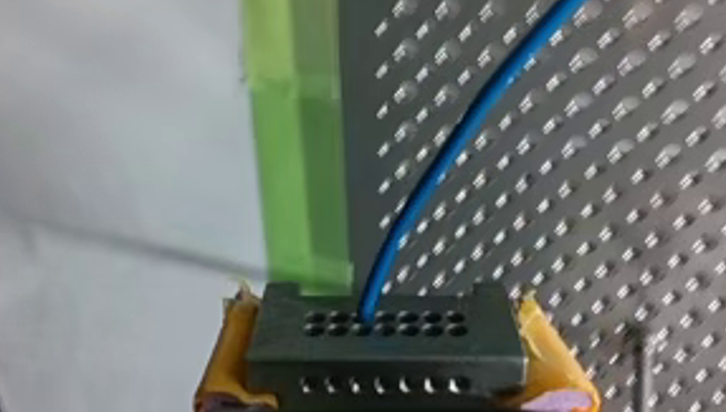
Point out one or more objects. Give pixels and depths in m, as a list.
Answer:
- connector [385,339]: 0.118 m

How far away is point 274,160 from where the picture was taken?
1.317 feet

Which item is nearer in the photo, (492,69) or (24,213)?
(492,69)

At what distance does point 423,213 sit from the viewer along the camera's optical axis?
384mm

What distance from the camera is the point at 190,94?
0.405 meters

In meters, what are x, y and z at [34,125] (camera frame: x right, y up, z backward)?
(-0.194, 0.048, -0.455)

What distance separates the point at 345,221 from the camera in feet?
1.317

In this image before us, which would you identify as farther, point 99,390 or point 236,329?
point 99,390

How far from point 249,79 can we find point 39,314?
0.843ft

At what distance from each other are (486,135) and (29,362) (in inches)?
15.29

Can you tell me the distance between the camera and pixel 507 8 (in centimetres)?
33.1

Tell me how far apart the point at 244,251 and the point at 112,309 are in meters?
0.121

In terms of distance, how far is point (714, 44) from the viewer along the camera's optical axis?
1.022ft

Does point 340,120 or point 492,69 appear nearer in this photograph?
point 492,69

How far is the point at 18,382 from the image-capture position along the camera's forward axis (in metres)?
0.572

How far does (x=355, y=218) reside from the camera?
1.306 ft

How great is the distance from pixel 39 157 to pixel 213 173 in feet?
0.403

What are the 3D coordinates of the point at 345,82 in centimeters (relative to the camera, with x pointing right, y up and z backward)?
(-0.9, 6.0, -37.0)
